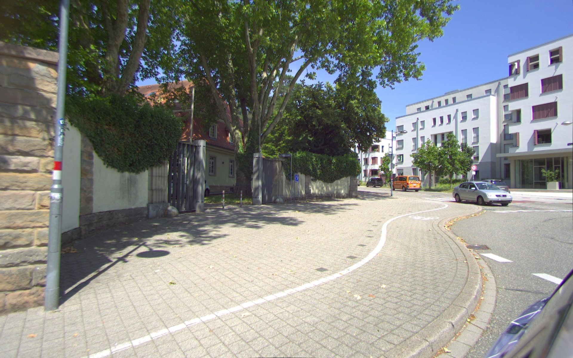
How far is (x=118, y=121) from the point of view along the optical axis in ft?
27.3

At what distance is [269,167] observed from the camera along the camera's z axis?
19109 mm

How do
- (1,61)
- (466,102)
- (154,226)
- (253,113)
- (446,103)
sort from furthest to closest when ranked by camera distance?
(446,103) > (466,102) > (253,113) > (154,226) > (1,61)

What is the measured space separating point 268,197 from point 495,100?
4463 cm

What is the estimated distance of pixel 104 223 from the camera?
309 inches

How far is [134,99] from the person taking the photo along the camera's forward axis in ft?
31.6

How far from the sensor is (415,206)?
51.7ft

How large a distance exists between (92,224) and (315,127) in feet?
73.1

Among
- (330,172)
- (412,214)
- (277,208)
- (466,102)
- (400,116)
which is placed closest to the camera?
(412,214)

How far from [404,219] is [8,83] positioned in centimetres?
1059

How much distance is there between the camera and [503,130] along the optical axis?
44851 millimetres

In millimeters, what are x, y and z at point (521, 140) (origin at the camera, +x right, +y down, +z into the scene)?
(29032, -4054, 36049)

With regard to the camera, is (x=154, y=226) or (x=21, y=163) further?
(x=154, y=226)

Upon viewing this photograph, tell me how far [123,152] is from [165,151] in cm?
176

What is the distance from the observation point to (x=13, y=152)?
3.25 meters

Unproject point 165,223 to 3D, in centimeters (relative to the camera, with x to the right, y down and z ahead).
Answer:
(-357, 140, 902)

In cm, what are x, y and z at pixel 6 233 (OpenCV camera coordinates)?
(-297, 60, 319)

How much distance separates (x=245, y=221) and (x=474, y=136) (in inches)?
1962

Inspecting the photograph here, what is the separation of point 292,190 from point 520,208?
42.5 feet

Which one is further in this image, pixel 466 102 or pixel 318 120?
pixel 466 102

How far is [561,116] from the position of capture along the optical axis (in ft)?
108

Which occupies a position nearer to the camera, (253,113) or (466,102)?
(253,113)

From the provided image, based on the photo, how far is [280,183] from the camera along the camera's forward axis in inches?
782
